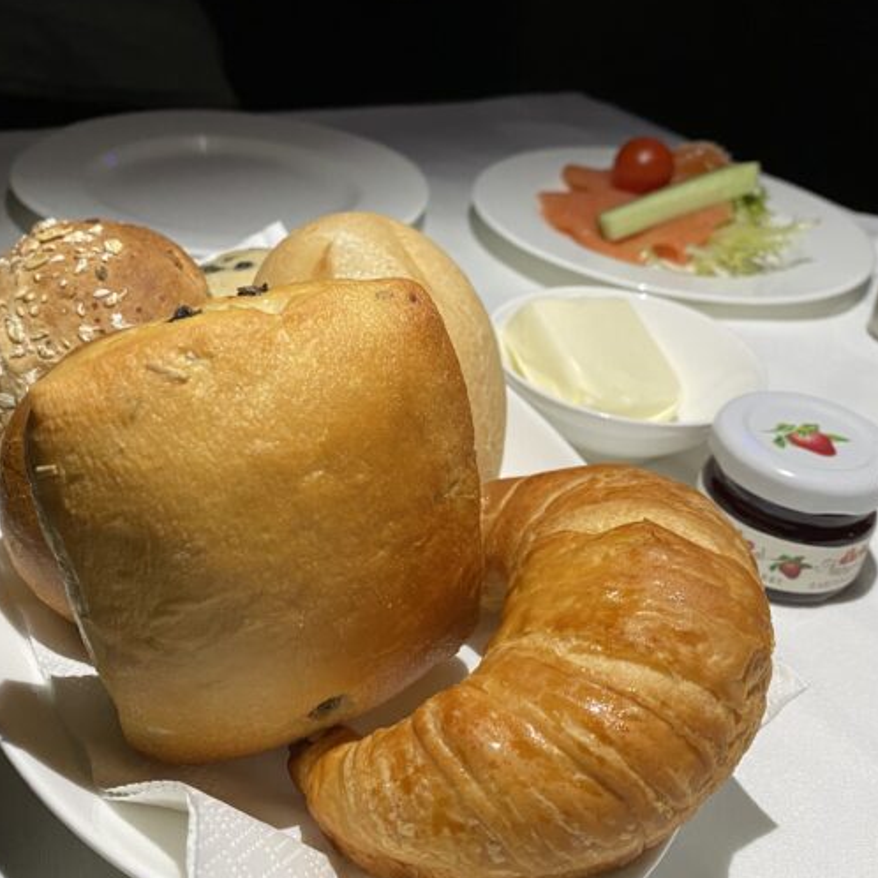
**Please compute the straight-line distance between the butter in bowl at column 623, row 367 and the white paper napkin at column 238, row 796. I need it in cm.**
20.9 cm.

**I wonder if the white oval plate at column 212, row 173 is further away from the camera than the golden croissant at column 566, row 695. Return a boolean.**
True

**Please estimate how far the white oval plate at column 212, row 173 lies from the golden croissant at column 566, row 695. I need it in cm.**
39.1 cm.

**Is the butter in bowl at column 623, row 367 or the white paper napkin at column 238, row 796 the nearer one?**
The white paper napkin.

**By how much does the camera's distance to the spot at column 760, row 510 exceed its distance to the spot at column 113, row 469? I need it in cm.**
11.7 cm.

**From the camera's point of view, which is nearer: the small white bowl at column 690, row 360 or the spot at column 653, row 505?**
The spot at column 653, row 505.

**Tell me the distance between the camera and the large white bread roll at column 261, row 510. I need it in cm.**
26.8 cm.

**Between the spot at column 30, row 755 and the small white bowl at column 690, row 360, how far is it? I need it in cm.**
27.0 cm.

